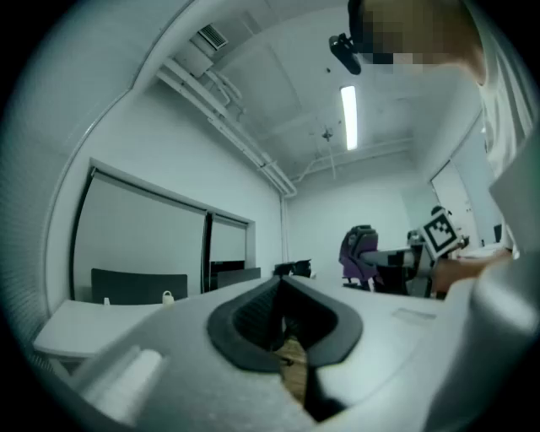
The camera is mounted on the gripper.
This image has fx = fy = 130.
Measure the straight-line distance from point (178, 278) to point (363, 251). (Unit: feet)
4.4 feet
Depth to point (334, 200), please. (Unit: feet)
9.7 feet
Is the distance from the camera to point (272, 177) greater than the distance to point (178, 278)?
yes
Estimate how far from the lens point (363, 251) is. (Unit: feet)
0.8 feet
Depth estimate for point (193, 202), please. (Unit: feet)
4.3 feet
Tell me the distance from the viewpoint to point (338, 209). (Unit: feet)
9.4 feet
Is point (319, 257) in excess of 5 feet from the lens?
yes
